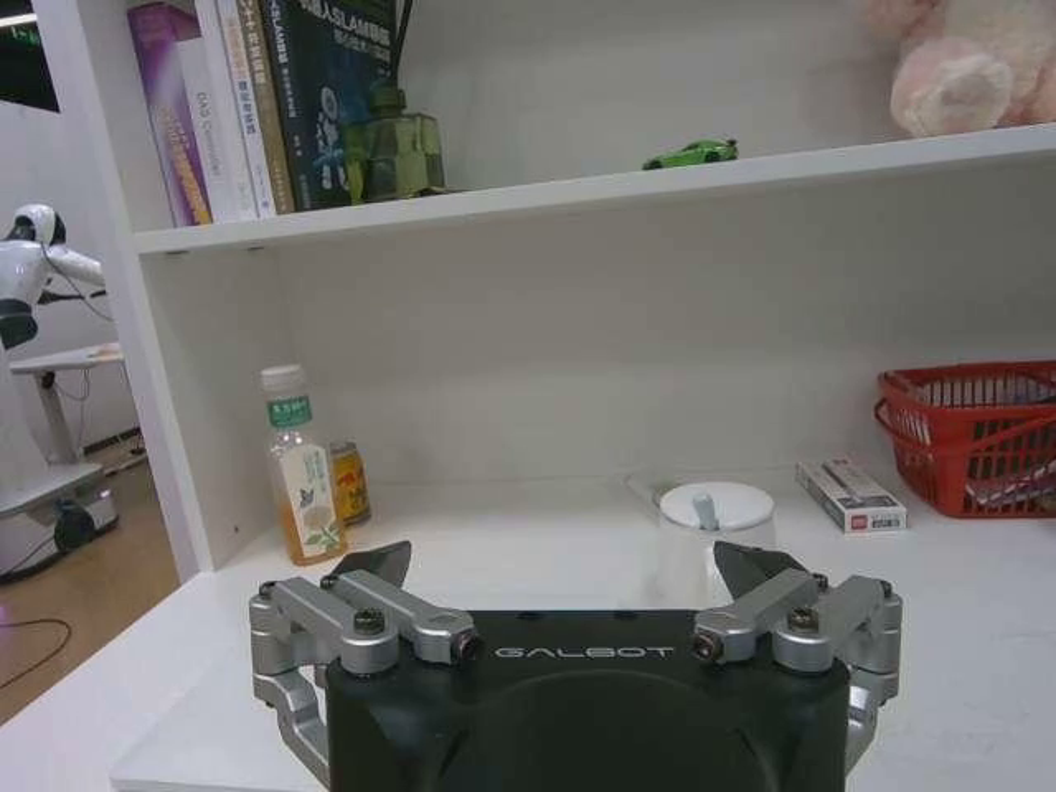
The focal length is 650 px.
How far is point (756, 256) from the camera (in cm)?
73.7
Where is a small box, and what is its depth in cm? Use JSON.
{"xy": [852, 499], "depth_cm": 63.8}
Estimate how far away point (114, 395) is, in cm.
445.5
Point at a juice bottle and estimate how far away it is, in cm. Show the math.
Pixel: (299, 461)
Edge pixels: (280, 366), (318, 562)
Apparent span = √((318 - 280)² + (562 - 366)²) = 200 px
True span ≈ 20.5 cm
Depth = focal length · true span / apparent span = 650 · 20.5 / 200 = 66.6 cm
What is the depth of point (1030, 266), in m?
0.699
